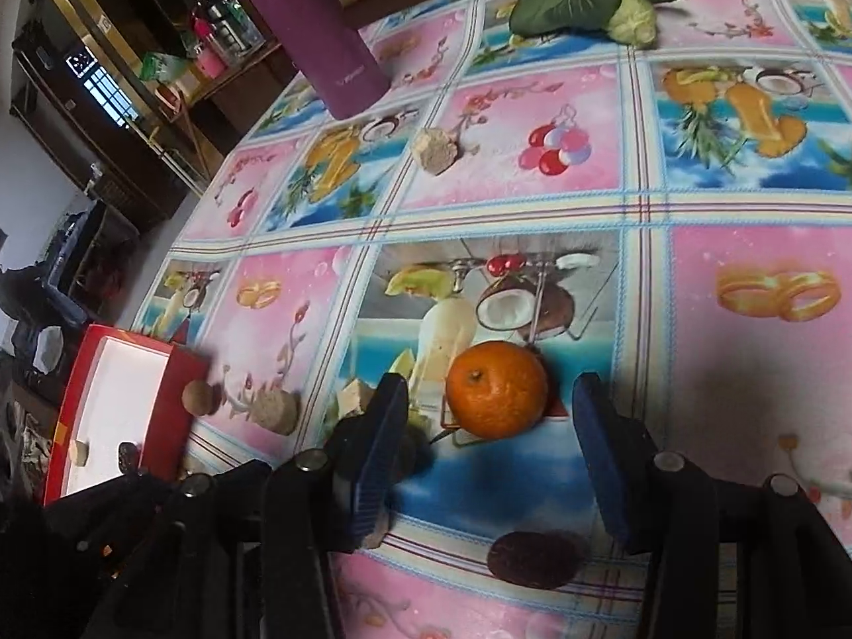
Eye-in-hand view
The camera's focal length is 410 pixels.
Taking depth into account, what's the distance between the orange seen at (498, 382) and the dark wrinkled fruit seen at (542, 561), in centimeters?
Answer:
5.7 cm
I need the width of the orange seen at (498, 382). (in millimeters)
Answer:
32 mm
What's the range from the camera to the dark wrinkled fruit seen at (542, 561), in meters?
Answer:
0.097 m
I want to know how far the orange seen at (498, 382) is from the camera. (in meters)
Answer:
0.119 m
